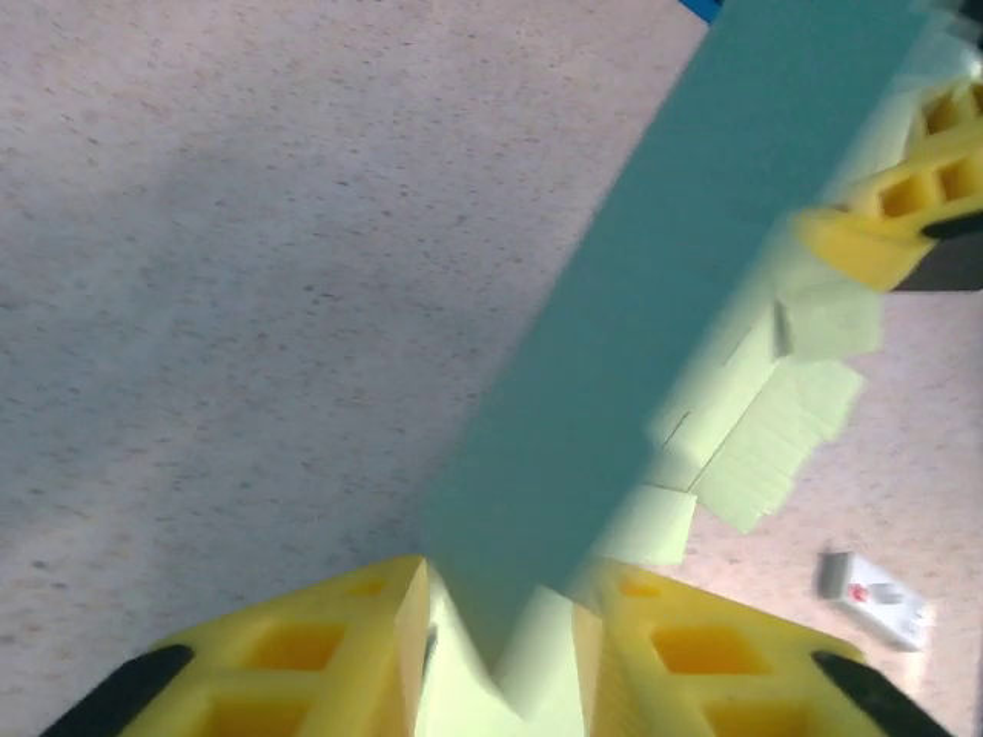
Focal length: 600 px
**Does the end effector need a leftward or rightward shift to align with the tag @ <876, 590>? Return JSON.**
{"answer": "right"}

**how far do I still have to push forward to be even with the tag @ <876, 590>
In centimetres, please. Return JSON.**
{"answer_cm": 18.1}

